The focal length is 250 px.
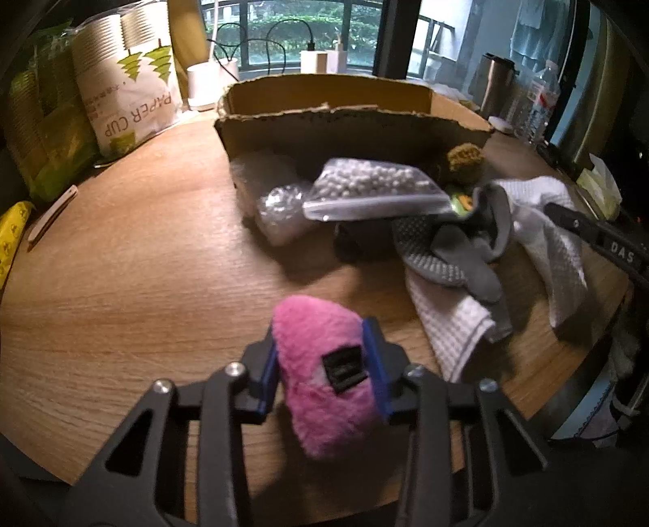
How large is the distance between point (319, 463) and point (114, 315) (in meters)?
0.155

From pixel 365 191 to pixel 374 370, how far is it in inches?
3.80

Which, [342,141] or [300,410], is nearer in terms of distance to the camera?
[300,410]

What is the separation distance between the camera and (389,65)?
459mm

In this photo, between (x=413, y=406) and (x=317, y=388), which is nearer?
(x=413, y=406)

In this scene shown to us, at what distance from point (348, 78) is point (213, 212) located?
0.218 meters

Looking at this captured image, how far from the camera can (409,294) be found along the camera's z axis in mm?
142

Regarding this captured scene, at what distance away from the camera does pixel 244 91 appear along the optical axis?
215 mm

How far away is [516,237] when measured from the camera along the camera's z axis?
5.80 inches

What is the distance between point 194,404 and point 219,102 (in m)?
0.204

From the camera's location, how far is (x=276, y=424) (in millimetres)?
103

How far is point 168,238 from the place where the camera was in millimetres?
163

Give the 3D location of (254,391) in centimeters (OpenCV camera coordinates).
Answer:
(-2.2, 4.3, 7.2)

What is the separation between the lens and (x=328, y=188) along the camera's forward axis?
5.38 inches

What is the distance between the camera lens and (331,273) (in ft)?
0.513

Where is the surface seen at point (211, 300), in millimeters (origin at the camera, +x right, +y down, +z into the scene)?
(-67, 23, 139)

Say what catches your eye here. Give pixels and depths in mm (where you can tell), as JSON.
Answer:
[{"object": "open cardboard box", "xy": [324, 109]}, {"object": "grey dotted glove", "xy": [441, 251], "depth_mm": 136}, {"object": "brown fuzzy ball", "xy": [465, 160], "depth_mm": 160}, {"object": "wooden table", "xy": [142, 264], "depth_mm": 147}, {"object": "cloth", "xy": [547, 226]}, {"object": "pink plush toy", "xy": [320, 377], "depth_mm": 89}]

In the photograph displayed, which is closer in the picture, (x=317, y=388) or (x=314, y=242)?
(x=317, y=388)
